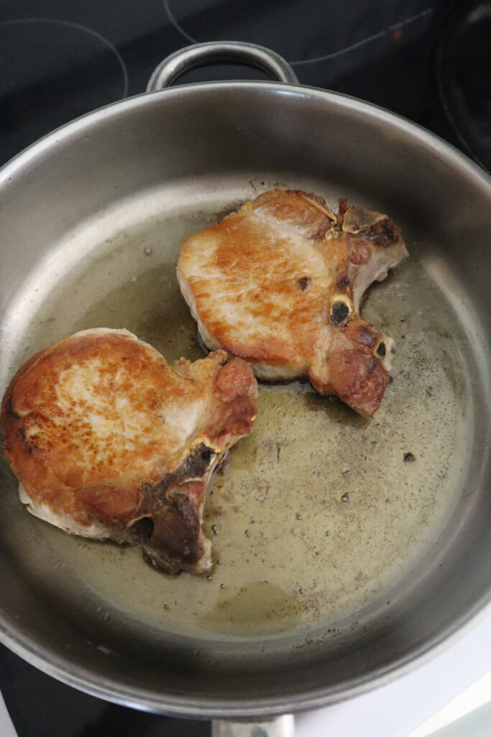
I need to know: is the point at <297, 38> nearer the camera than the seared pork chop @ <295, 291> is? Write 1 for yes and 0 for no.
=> 0
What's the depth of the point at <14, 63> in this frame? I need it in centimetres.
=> Approximately 65.0 centimetres.
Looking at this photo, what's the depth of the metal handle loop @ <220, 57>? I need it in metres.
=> Depth: 0.570 metres.
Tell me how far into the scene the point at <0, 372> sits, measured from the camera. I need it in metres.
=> Depth: 0.554 metres.
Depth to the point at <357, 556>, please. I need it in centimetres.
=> The camera is 50.3 centimetres from the point at <357, 556>.
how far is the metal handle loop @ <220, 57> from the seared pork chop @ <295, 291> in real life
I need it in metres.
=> roughly 0.163 metres
